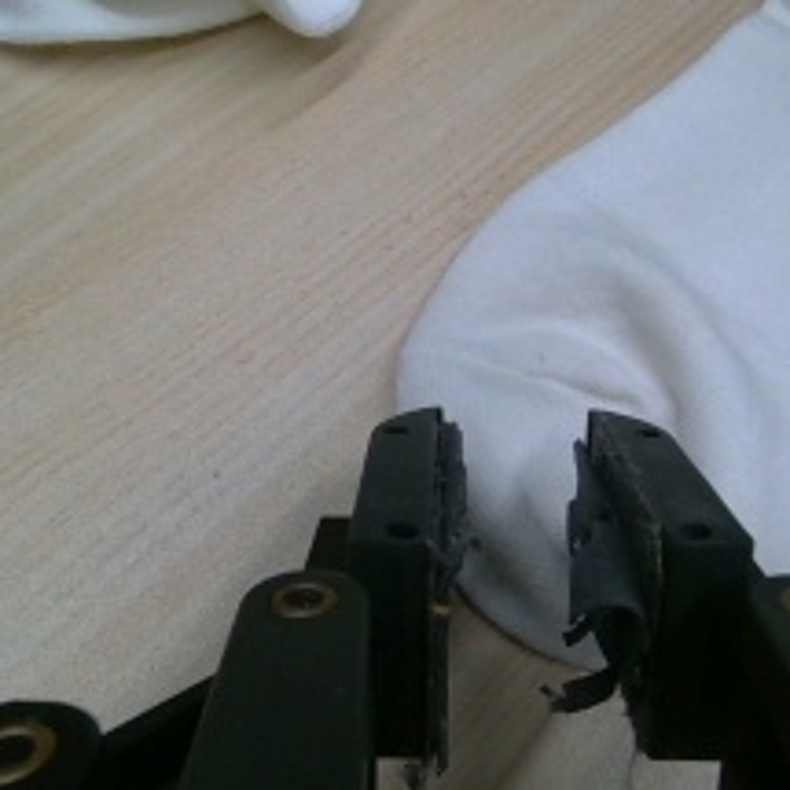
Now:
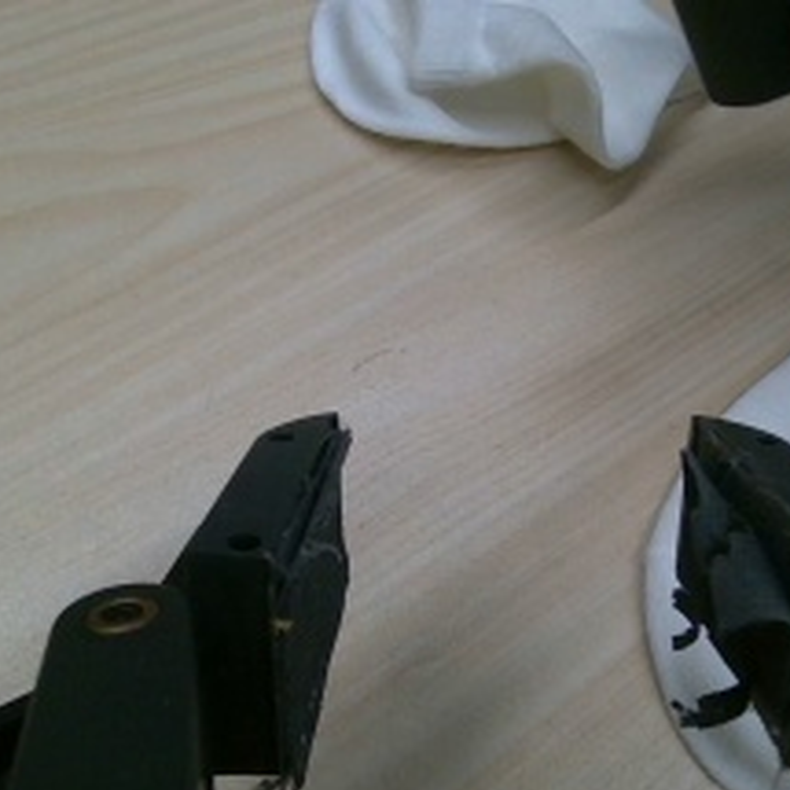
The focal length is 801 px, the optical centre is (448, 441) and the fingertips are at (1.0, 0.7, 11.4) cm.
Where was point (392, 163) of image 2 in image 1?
[38, 80]
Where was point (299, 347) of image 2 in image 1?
out of view
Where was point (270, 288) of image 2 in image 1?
out of view
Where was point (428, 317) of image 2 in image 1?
[82, 277]
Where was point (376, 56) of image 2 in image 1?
out of view
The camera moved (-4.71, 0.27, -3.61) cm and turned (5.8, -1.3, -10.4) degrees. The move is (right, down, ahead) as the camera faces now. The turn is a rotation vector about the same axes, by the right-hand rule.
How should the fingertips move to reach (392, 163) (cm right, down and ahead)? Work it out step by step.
Match in image 1: (38, 80)
Lens distortion: small
With the camera's turn undone = (38, 80) rotated by (-5.8, 1.3, 10.4) degrees = (138, 115)
Disparity in x = 138 - 392 = -254 px
Pixels from centre = 138 - 448 = -310 px
Depth = (focal length * move right - pixels from centre * move ahead) / disparity = (801 * (-4.71) - (-310) * (-3.61)) / (-254) = (-3772.71 - 1119.1) / (-254) = -4891.81 / (-254) = 19.3 cm
Right of the camera = (x - centre x) * depth / focal length = (392 - 448) * 19.3 / 801 = -1.3 cm
Down from the camera = (y - centre y) * depth / focal length = (163 - 441) * 19.3 / 801 = -6.7 cm
From the fingertips = (right, down, depth) - fingertips = (-1.3, -6.7, 19.3) - (1.0, 0.7, 11.4) = (-2.3, -7.4, 7.9) cm
If I closed now, would that point be between the fingertips? no
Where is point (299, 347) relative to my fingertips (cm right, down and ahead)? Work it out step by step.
Match in image 1: out of view, so can't triangulate
Depth ~ 15.9 cm
Right of the camera = (x - centre x) * depth / focal length = (299 - 448) * 15.9 / 801 = -3.0 cm
Down from the camera = (y - centre y) * depth / focal length = (347 - 441) * 15.9 / 801 = -1.9 cm
From the fingertips = (right, down, depth) - fingertips = (-3.0, -1.9, 15.9) - (1.0, 0.7, 11.4) = (-4.0, -2.6, 4.5) cm
If I closed now, would that point be between the fingertips? no
